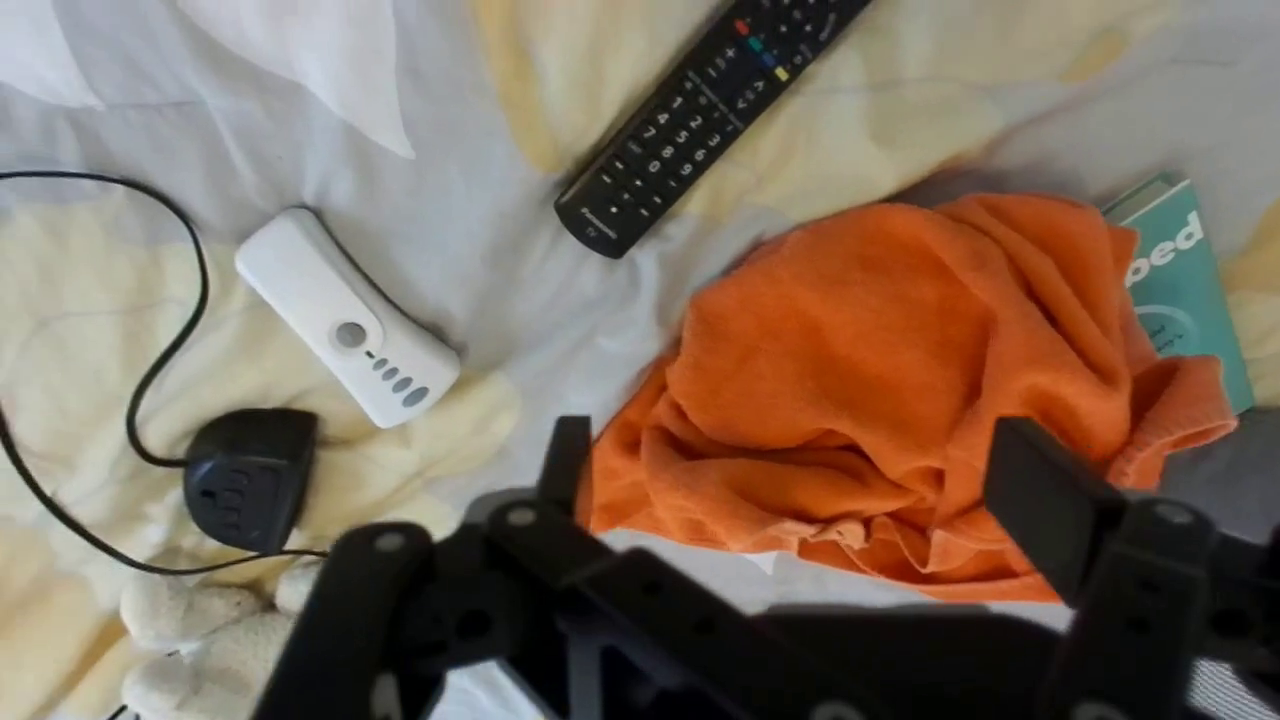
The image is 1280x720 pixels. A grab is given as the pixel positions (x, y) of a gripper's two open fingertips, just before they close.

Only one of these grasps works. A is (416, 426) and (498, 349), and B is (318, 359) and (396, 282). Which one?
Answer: B

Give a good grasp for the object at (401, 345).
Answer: [[340, 391], [422, 301]]

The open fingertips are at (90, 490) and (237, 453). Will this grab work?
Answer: No

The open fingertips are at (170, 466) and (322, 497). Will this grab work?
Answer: Yes

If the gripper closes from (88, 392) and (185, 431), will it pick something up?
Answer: Yes

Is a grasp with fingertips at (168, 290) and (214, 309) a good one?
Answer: No

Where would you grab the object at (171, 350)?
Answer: [[126, 367], [177, 388]]

